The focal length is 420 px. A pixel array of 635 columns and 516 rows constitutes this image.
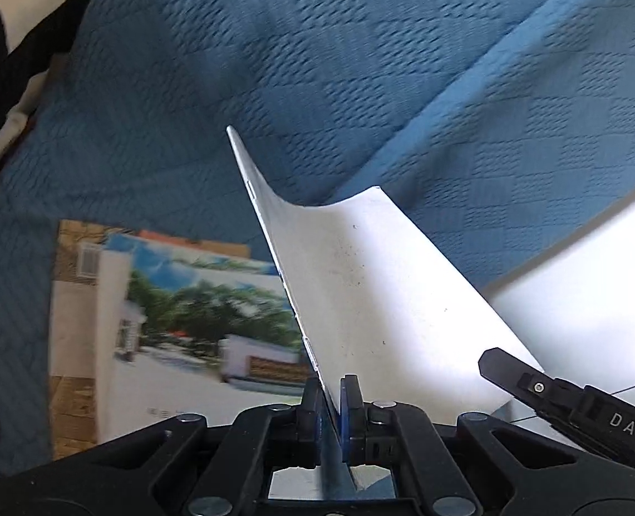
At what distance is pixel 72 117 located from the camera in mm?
353

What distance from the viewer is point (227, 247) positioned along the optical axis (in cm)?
39.6

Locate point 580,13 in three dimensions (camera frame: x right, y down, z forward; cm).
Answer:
(24.7, -24.3, 29.3)

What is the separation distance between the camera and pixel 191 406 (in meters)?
0.280

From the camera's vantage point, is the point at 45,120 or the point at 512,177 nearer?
the point at 45,120

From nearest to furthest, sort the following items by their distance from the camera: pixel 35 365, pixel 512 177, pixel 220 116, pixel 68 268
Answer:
pixel 35 365 < pixel 68 268 < pixel 220 116 < pixel 512 177

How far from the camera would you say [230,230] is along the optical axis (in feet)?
1.420

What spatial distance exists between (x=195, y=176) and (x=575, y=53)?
16.72 inches

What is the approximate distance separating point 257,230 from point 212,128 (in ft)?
0.405

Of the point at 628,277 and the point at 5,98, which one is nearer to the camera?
the point at 5,98

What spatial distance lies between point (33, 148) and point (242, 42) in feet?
0.725

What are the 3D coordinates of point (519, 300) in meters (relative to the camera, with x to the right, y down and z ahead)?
(0.382, 0.076, 0.728)

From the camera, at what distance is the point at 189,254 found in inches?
13.26

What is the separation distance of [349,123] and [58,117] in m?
0.308

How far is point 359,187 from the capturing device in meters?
0.483

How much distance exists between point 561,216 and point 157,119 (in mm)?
568

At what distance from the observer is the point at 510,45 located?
1.116ft

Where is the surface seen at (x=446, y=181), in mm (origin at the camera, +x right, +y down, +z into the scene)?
(158, -97, 499)

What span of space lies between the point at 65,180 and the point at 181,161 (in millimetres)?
130

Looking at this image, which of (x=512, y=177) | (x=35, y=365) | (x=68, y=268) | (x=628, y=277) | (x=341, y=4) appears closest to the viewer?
(x=35, y=365)

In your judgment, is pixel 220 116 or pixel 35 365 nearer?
pixel 35 365

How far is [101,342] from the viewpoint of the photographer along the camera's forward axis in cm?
25.9

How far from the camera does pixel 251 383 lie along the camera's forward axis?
319mm
